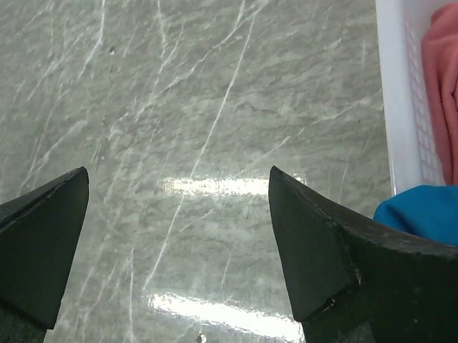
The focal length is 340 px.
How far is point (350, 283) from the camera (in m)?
0.072
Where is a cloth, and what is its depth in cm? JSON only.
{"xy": [422, 211], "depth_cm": 16.3}
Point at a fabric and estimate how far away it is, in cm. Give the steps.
Location: (439, 43)
Opposite edges: (439, 9), (439, 158)
Apparent size = 158 − 9 = 149 px
True size ≈ 10.2 cm
Depth = focal length × true size ÷ apparent size = 340 × 10.2 ÷ 149 = 23.3 cm
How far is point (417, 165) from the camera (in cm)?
17.8
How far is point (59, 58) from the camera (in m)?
0.566
